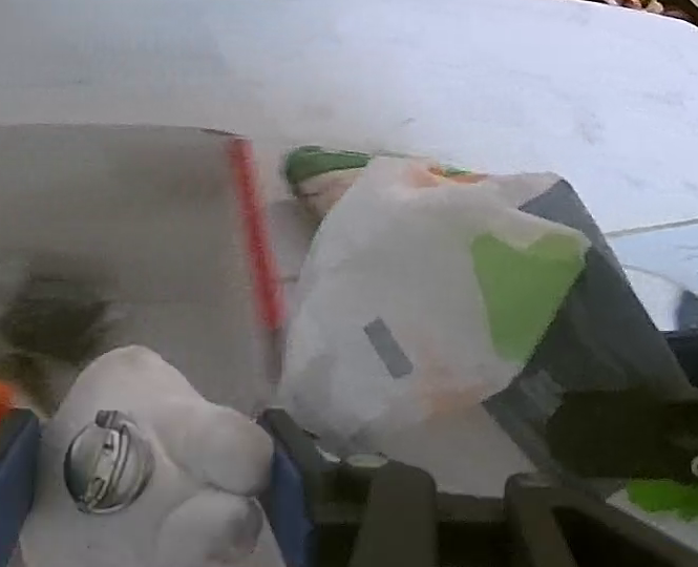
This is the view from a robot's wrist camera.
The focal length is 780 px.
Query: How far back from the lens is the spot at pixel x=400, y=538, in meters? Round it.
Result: Roughly 0.08 m from the viewpoint.
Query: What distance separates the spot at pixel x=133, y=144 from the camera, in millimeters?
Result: Somewhere near 275 mm.
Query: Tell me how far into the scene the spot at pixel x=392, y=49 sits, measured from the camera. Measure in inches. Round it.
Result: Looks like 21 in.
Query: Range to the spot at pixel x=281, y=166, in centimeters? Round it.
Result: The camera is 43 cm from the spot at pixel x=281, y=166.
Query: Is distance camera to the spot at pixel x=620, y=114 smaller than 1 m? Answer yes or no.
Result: yes
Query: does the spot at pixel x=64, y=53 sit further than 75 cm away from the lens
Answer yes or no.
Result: no
